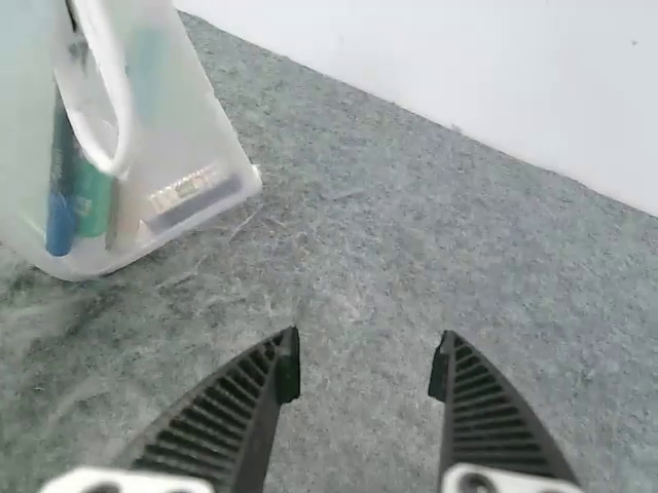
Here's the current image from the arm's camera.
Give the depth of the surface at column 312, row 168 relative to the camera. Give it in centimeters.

About 34.3 centimeters.

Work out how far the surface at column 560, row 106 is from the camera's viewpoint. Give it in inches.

About 15.9 inches.

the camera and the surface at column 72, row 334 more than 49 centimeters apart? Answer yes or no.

No.

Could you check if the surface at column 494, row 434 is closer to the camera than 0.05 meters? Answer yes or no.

No.

